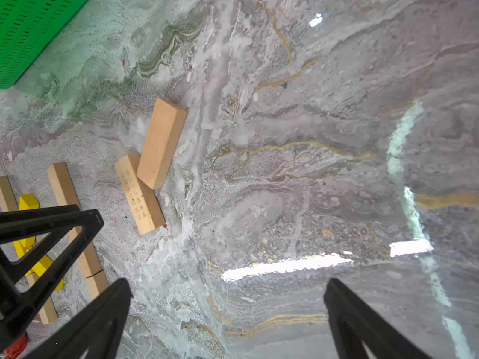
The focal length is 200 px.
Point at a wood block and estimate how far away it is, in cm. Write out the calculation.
Location: (139, 195)
Edges: (125, 155), (152, 230)
Span in the image = sqrt((152 - 125)^2 + (230 - 155)^2) = 80 px
Real span: about 7.4 cm
Distance from the camera = focal length * real span / span in the image = 200 * 7.4 / 80 = 18.5 cm
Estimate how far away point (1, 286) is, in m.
0.120
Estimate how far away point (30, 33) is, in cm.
22.0
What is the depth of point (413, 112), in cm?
10.9
